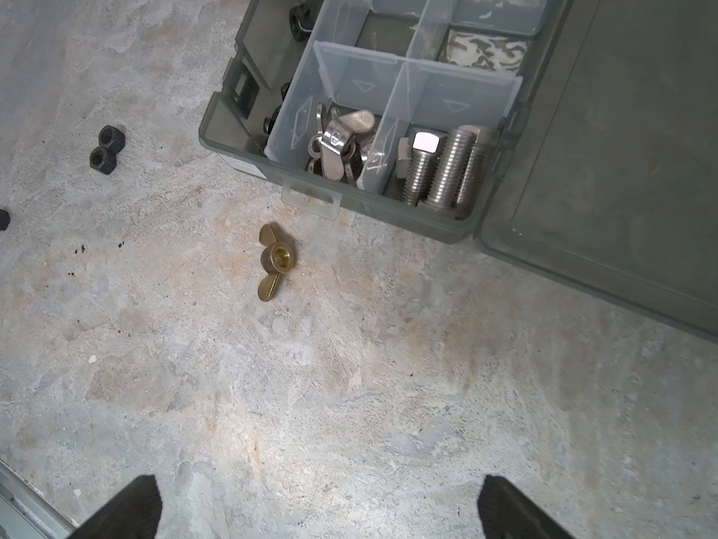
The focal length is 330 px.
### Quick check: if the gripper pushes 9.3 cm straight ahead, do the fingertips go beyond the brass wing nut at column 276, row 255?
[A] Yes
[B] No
[B] No

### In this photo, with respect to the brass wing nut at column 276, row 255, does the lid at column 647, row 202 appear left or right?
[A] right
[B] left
[A] right

